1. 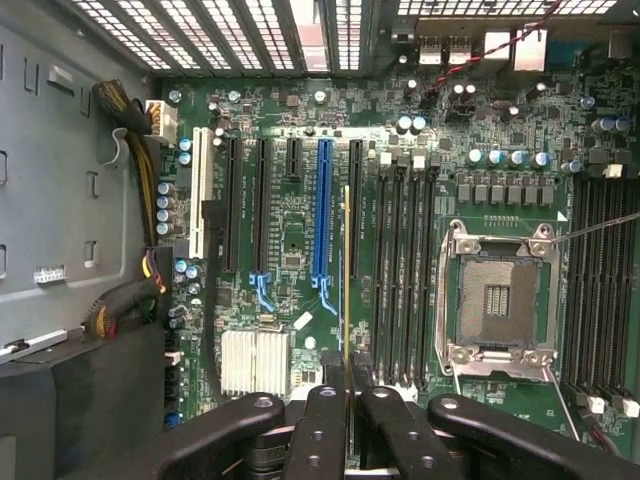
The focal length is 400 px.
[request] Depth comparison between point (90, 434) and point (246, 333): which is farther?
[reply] point (246, 333)
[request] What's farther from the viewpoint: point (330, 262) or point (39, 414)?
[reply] point (330, 262)
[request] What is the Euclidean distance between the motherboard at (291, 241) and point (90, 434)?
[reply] about 0.153 m
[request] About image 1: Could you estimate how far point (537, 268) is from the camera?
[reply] about 0.252 m
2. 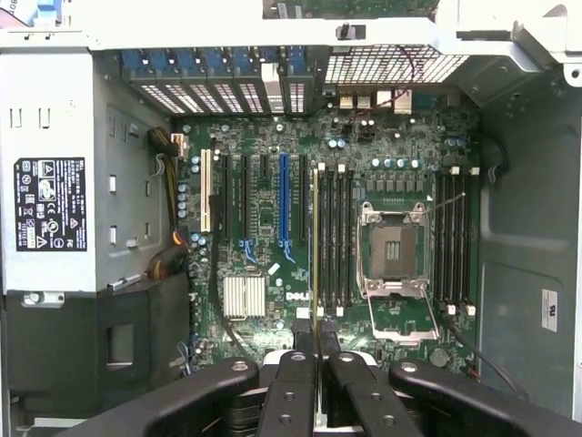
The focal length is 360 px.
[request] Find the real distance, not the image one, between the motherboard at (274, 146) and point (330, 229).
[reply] about 0.107 m
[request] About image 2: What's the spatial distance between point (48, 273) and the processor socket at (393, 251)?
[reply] about 0.308 m
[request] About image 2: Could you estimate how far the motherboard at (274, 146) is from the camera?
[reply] about 0.382 m
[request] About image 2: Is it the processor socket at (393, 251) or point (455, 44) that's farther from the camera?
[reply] the processor socket at (393, 251)
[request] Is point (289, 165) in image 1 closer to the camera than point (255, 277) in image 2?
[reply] yes
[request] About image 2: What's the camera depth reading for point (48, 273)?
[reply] about 0.245 m
